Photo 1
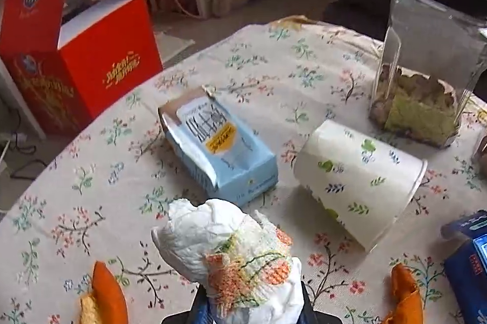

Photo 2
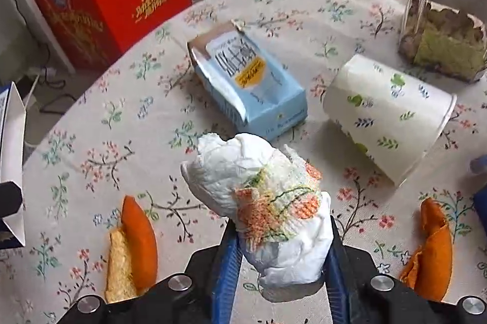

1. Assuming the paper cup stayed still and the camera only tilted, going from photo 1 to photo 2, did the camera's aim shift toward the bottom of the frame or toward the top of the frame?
Toward the bottom of the frame
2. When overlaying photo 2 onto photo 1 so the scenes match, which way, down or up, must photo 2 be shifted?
Down
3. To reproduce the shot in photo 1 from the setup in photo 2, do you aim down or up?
Up
